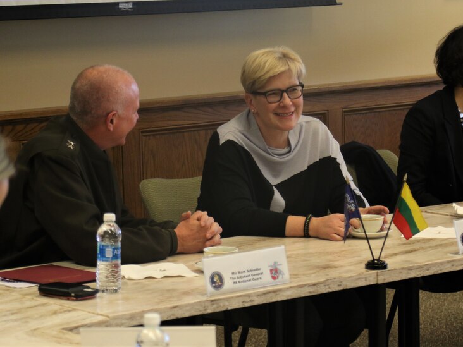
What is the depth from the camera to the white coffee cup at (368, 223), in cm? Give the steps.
Edge pixels: (354, 230), (384, 217)
True size across the line of sight ≈ 11.7 cm
Apparent size = √((384 − 354)² + (230 − 217)²) = 33 px
Focal length ≈ 1390 px
Depth = focal length × true size ÷ apparent size = 1390 × 11.7 ÷ 33 = 492.8 cm
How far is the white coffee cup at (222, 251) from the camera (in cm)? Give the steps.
Edge pixels: (203, 252), (237, 248)
True size across the line of sight ≈ 11.2 cm
Apparent size = √((237 − 203)² + (252 − 248)²) = 34 px
Depth = focal length × true size ÷ apparent size = 1390 × 11.2 ÷ 34 = 457.9 cm
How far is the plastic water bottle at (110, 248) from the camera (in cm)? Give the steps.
Edge pixels: (109, 212), (108, 292)
True size across the line of sight ≈ 22.0 cm
Apparent size = √((109 − 108)² + (292 − 212)²) = 80 px
Depth = focal length × true size ÷ apparent size = 1390 × 22.0 ÷ 80 = 382.2 cm
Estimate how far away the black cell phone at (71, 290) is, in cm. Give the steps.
Edge pixels: (37, 289), (97, 292)
True size across the line of sight ≈ 16.2 cm
Apparent size = √((97 − 37)² + (292 − 289)²) = 60 px
Depth = focal length × true size ÷ apparent size = 1390 × 16.2 ÷ 60 = 375.3 cm
